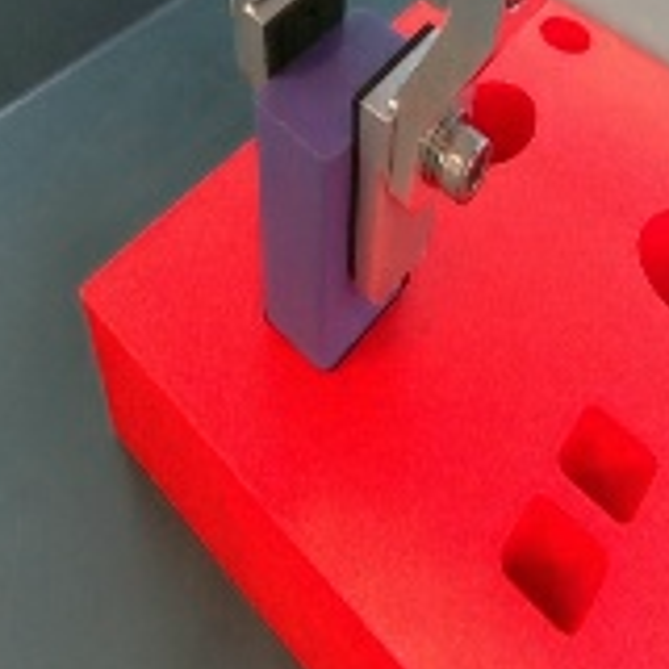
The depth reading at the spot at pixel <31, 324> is 21.8 centimeters.
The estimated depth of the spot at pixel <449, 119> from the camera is 11.8 centimeters.
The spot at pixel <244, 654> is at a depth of 17.1 centimeters.
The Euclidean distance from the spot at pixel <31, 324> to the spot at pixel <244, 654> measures 11.4 centimeters.
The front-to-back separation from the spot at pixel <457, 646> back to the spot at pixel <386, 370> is 3.1 centimeters.
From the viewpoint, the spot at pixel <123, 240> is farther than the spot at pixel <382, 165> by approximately 11.7 centimeters.
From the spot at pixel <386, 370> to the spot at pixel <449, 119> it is 5.4 centimeters.
